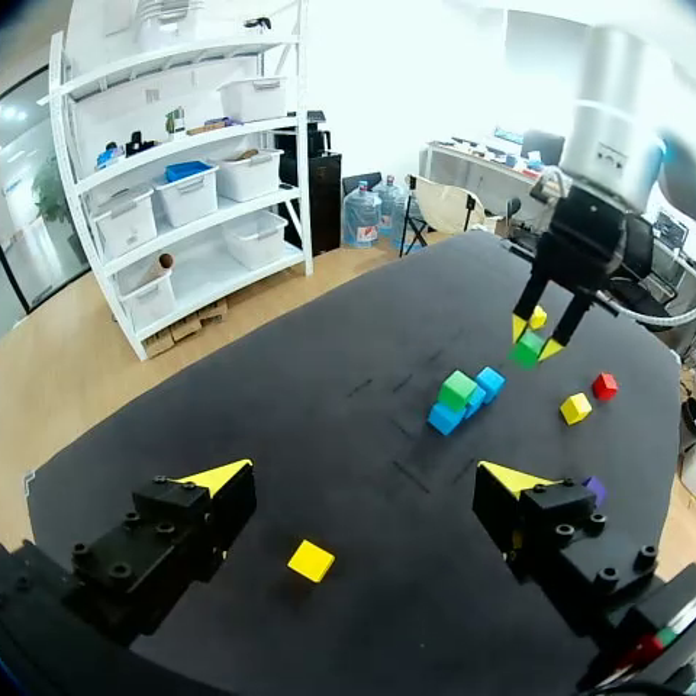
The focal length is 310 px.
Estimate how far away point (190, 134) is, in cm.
92.5
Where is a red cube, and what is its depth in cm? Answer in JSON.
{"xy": [605, 384], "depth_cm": 36.3}
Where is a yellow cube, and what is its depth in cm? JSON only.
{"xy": [312, 561], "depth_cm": 21.7}
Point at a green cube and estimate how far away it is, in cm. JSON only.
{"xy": [457, 390], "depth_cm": 31.5}
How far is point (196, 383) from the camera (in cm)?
37.1
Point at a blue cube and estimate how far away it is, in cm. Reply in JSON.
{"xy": [489, 380], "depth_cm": 36.3}
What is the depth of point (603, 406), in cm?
37.1
